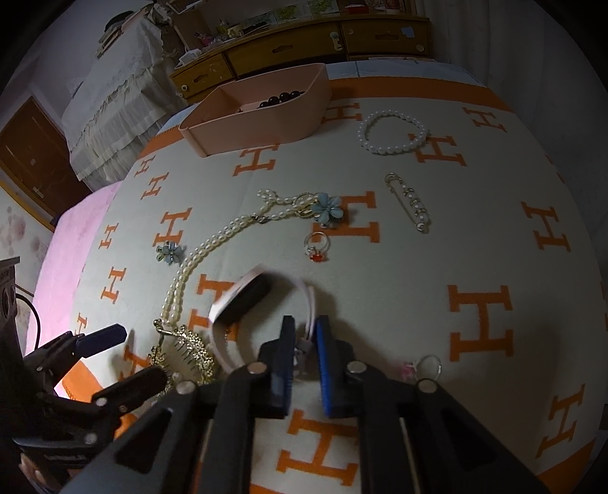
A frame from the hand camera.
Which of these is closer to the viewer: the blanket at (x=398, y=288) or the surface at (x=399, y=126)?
The blanket at (x=398, y=288).
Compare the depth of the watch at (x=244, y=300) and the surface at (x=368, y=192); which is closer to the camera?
The watch at (x=244, y=300).
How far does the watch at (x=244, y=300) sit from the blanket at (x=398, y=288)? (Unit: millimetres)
Approximately 93 mm.
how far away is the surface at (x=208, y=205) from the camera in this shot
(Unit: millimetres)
Approximately 206 mm.
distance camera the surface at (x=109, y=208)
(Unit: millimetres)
Approximately 307 mm.
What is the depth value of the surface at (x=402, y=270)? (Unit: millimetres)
Approximately 131 mm.
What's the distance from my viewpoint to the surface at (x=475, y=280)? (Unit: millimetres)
Approximately 114 mm.
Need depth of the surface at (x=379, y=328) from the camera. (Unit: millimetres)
Approximately 121 mm.
